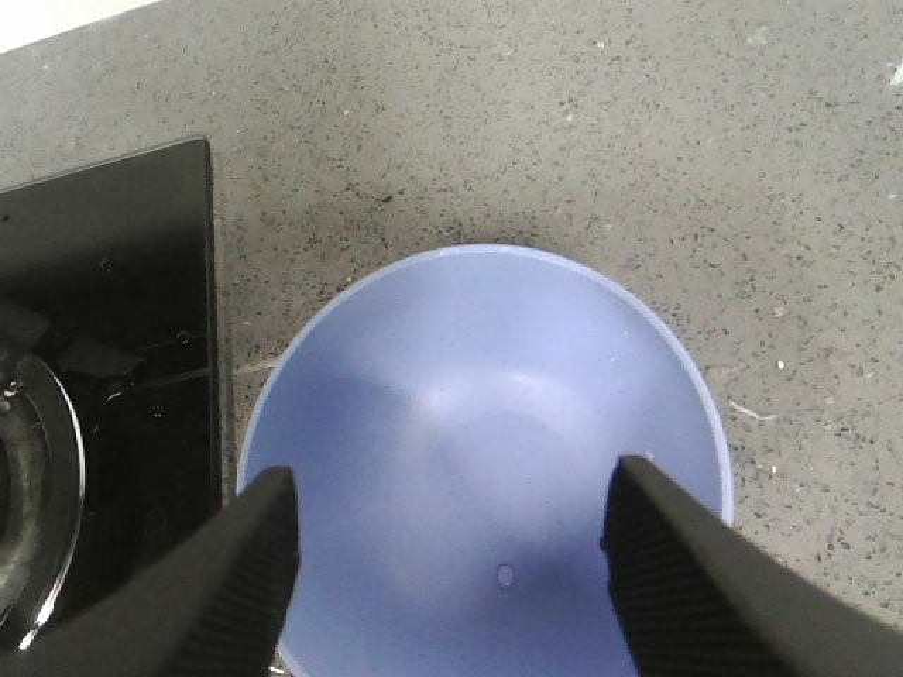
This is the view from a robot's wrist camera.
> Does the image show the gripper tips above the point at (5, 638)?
Yes.
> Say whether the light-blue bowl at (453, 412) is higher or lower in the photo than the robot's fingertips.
Higher.
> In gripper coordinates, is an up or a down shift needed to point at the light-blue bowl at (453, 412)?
Down.
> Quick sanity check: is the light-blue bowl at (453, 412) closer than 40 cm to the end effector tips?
Yes.
